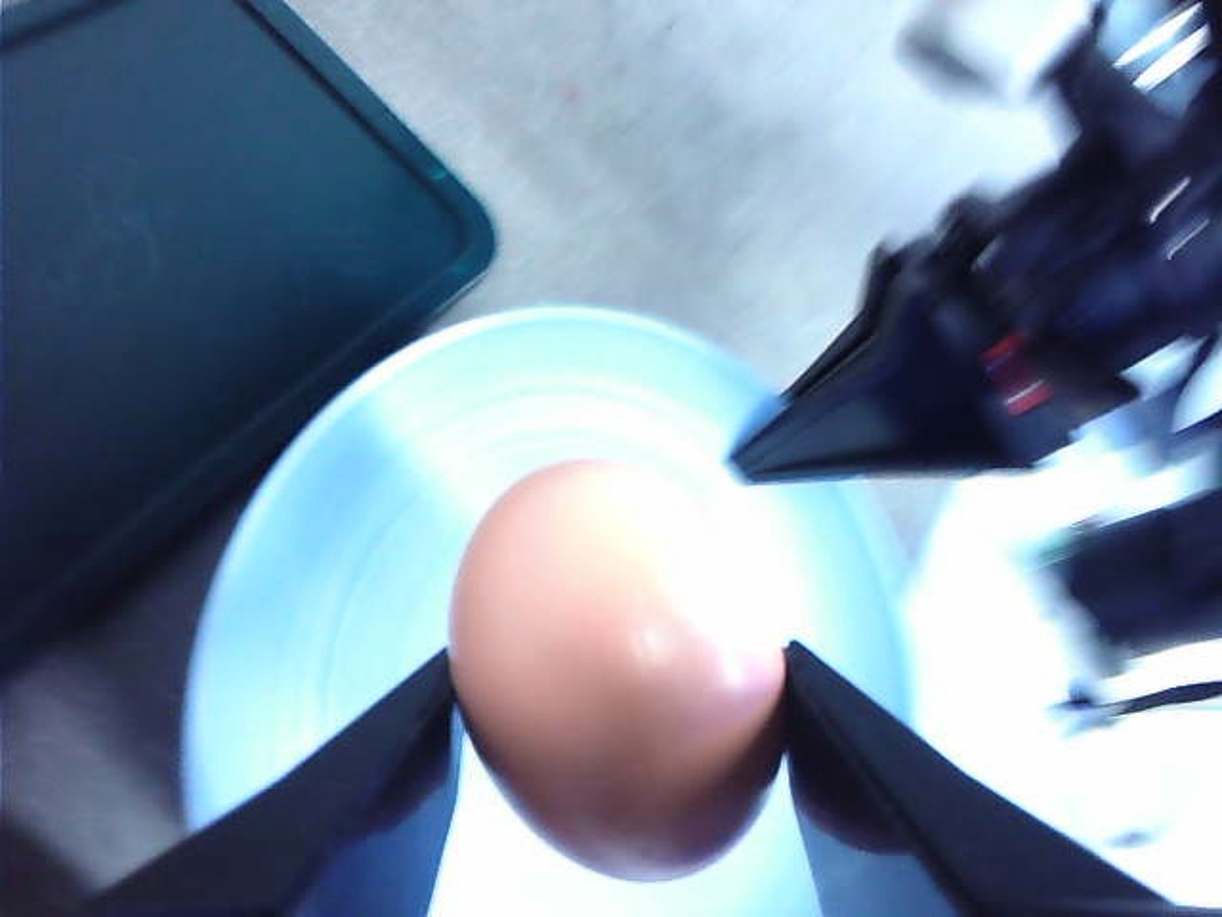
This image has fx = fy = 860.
Moving sideways at a steady speed, the plate at pixel (329, 600) would exit the picture quickest by heading which way, right or left?
Left
If the plate at pixel (329, 600) were dragged vertically to the bottom of the photo, would the bottom-left quarter contain it?
Yes
